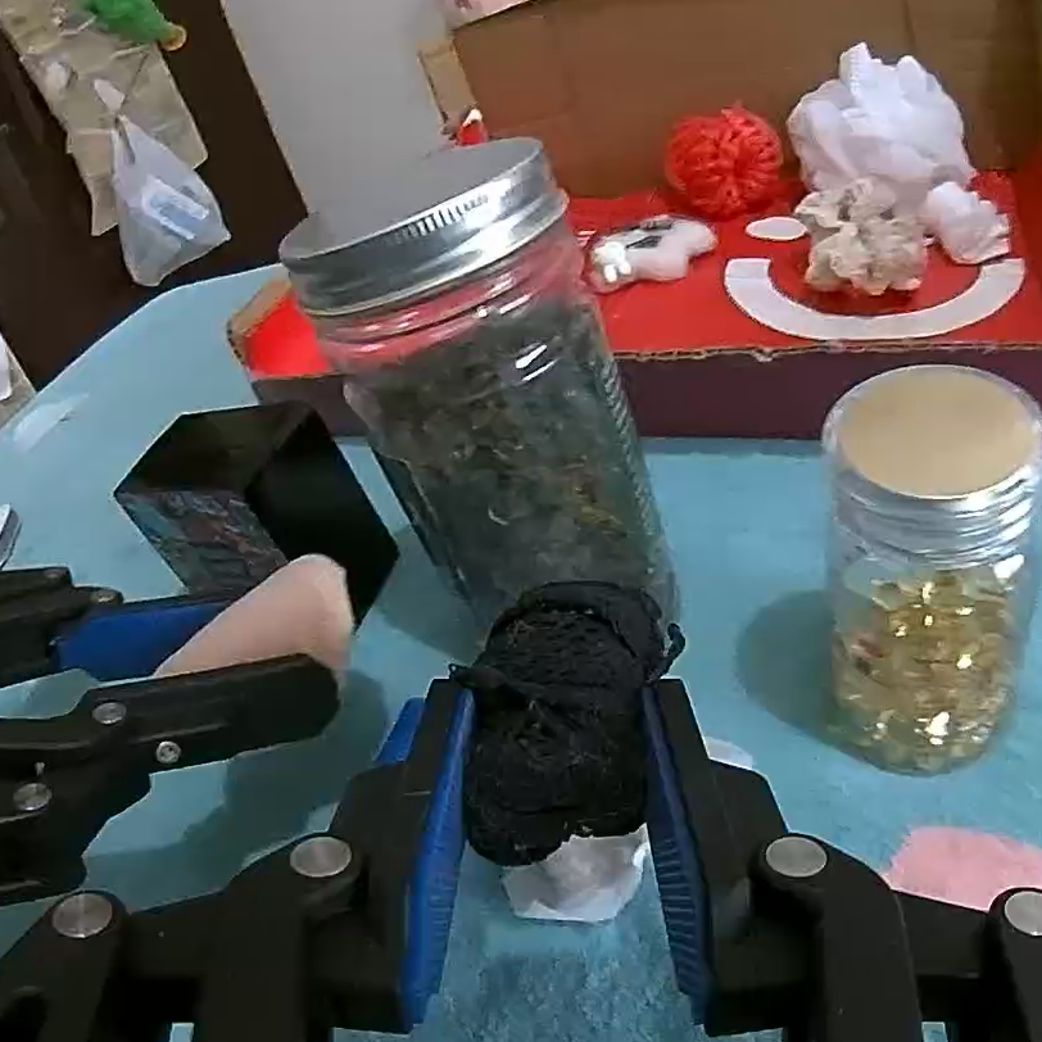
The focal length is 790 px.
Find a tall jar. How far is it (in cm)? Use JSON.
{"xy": [445, 300], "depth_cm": 13.5}
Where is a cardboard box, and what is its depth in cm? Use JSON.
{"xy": [589, 69], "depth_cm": 43.3}
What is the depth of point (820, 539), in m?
0.217
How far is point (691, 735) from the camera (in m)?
0.101
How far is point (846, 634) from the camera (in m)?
0.145
